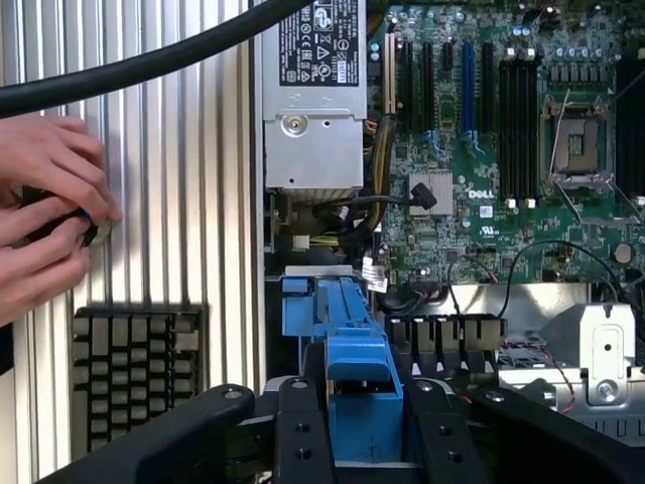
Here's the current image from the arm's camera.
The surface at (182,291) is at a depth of 42.3 centimeters.
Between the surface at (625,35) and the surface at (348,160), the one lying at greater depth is the surface at (625,35).
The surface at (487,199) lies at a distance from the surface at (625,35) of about 22.4 centimeters.
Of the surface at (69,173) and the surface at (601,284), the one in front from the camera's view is the surface at (69,173).
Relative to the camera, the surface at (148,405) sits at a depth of 39.1 centimeters.
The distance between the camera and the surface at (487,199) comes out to 41.2 centimeters.
